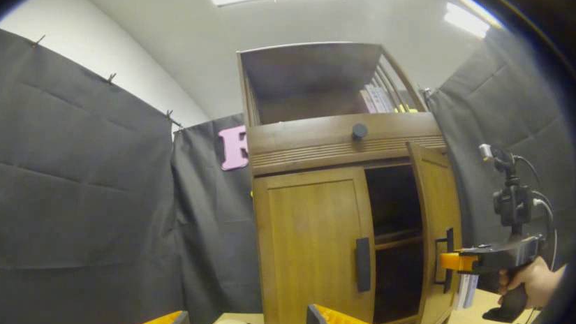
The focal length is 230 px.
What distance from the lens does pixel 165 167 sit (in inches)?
56.79

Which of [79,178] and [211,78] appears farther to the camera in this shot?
[211,78]

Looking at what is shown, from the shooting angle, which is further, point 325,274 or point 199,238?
point 199,238

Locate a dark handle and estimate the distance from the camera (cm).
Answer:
(363, 264), 41.6 cm

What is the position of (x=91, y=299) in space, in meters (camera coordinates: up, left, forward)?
(-0.667, 0.843, 0.506)

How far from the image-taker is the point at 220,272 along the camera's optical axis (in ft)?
3.742

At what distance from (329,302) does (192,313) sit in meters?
1.151

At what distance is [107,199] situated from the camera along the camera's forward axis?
33.39 inches

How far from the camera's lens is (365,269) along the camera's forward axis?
411 mm

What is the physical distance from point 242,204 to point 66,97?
4.425ft

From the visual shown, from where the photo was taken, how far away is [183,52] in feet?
6.494

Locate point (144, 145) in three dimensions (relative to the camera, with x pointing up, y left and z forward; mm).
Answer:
(165, 962, 1295)

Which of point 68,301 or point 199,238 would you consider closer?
point 68,301

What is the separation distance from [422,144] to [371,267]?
1.229 ft

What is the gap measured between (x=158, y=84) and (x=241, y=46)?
0.958 metres

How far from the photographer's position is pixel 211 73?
7.549ft

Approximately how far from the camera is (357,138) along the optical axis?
21.61 inches

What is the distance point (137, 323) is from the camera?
25.20 inches

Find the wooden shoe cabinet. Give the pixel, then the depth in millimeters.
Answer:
(345,144), 551 millimeters
